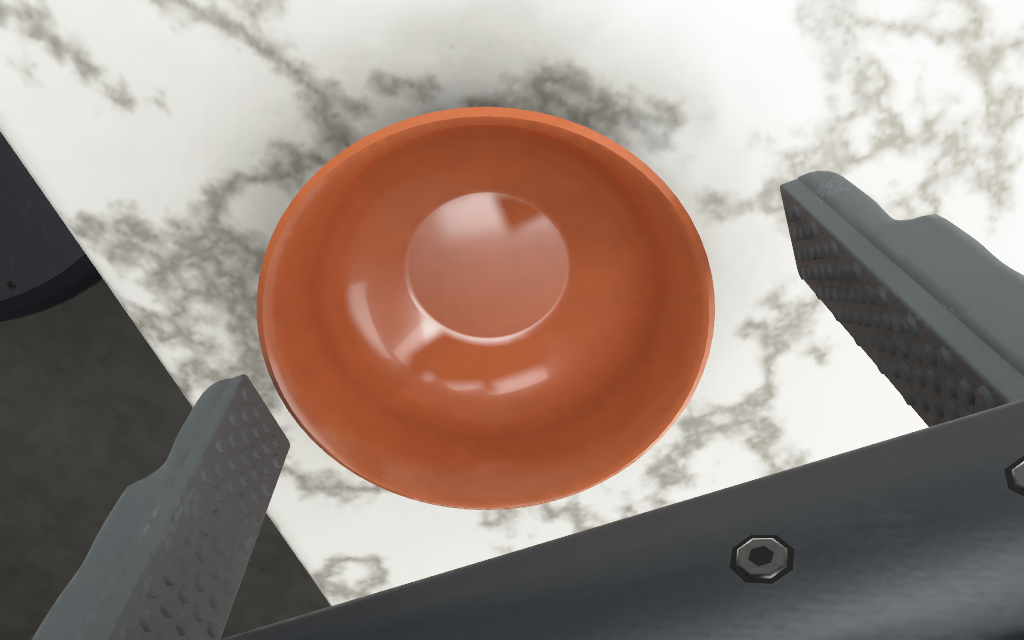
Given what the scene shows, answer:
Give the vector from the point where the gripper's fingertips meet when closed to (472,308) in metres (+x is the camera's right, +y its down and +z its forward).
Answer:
(-0.011, -0.004, 0.044)

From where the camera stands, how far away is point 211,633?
4.76 inches

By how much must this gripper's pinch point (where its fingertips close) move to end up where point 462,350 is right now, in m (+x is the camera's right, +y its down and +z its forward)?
(-0.014, 0.007, 0.048)

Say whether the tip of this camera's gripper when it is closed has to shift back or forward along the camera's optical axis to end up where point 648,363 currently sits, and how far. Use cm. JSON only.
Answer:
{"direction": "forward", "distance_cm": 2.9}

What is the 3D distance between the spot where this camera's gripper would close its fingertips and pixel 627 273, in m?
0.044

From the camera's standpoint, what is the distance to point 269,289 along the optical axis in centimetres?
15.7

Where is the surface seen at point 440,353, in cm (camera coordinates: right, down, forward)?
(-1.9, 0.9, 20.3)

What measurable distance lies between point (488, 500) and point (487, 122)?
9.0 cm

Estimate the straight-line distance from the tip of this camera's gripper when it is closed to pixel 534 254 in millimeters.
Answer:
41

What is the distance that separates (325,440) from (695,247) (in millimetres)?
91

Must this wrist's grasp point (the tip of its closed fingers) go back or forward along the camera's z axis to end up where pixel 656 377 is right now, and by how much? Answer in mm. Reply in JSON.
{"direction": "forward", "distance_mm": 25}

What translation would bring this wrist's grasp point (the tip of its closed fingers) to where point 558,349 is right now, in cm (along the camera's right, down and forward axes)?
(1.1, 0.7, 4.6)

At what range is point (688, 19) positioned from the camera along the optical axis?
17.5 cm

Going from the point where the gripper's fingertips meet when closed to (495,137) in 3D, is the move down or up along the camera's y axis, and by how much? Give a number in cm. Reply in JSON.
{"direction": "up", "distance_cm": 4.1}

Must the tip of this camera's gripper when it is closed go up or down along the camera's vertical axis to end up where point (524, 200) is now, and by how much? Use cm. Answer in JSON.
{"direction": "up", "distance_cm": 3.0}

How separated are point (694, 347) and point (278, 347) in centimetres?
8.9

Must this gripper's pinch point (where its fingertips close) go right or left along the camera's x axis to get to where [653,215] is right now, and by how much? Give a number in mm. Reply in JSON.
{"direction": "right", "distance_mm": 29}

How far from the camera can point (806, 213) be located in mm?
131

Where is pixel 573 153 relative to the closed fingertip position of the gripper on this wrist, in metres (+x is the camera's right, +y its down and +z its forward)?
(0.013, -0.037, 0.014)

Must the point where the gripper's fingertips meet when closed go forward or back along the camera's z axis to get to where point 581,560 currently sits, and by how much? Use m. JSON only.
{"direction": "back", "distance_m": 0.091}
